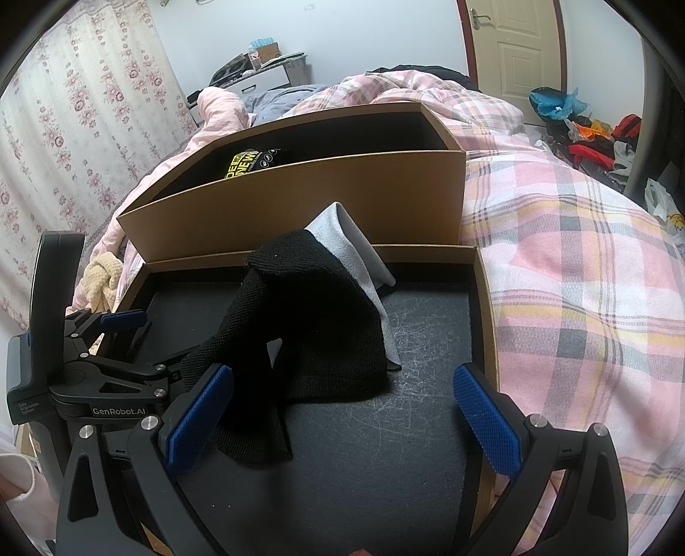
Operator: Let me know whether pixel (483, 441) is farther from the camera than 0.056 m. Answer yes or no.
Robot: Yes
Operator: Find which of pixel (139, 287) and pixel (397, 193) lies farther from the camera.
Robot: Pixel (139, 287)
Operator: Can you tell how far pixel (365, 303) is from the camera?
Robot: ~0.127 m
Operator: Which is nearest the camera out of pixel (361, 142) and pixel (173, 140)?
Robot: Pixel (361, 142)
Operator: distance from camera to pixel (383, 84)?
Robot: ~0.474 m
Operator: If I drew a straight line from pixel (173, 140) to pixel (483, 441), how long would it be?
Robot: ~2.154 m
